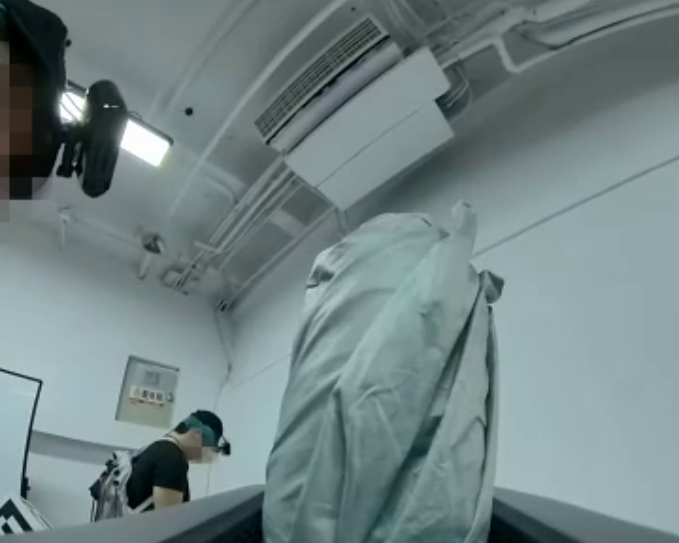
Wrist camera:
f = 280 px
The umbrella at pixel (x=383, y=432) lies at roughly 0.07 meters from the camera.
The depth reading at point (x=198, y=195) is 2.41 meters.
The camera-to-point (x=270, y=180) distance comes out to 2.21 meters.
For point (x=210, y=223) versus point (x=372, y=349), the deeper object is point (x=210, y=223).
